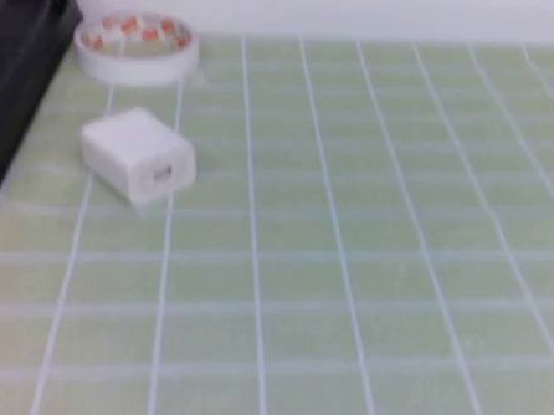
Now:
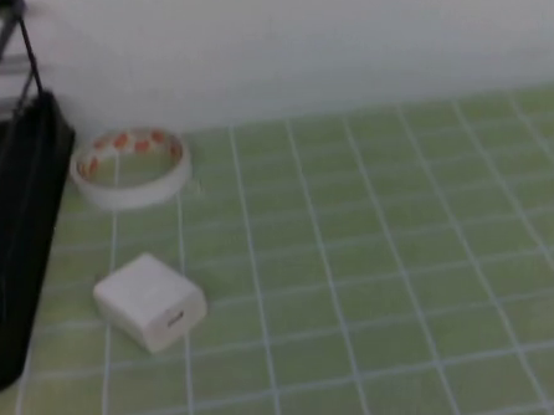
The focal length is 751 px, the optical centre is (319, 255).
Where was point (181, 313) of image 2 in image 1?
[170, 169]
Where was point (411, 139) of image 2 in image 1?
[422, 71]
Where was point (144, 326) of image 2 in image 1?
[130, 167]
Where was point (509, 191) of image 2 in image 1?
[515, 126]
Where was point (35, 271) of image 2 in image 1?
[22, 116]
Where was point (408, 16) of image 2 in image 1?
out of view
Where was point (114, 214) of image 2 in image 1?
[112, 86]
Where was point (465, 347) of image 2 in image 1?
[455, 244]
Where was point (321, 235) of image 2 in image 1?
[321, 134]
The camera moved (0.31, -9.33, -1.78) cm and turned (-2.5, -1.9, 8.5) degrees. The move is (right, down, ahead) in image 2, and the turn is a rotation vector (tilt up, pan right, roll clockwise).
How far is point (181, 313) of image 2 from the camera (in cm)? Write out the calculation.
Same point in image 1: (170, 169)
Lens distortion: small
Corrected for the turn = (170, 169) rotated by (2.5, 1.9, -8.5) degrees = (181, 158)
Disparity in y = 158 - 313 = -155 px
Pixels from centre = 158 - 255 = -97 px
Depth = (focal length * move down - pixels from centre * move ahead) / disparity = (751 * (-9.33) - (-97) * (-1.78)) / (-155) = (-7006.83 - 172.66) / (-155) = -7179.49 / (-155) = 46.3 cm
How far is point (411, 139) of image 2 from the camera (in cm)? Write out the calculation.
Same point in image 1: (422, 71)
Lens distortion: small
Corrected for the turn = (422, 71) rotated by (2.5, 1.9, -8.5) degrees = (417, 20)
Disparity in y = 20 - 139 = -119 px
Pixels from centre = 20 - 255 = -235 px
Depth = (focal length * move down - pixels from centre * move ahead) / disparity = (751 * (-9.33) - (-235) * (-1.78)) / (-119) = (-7006.83 - 418.3) / (-119) = -7425.13 / (-119) = 62.4 cm
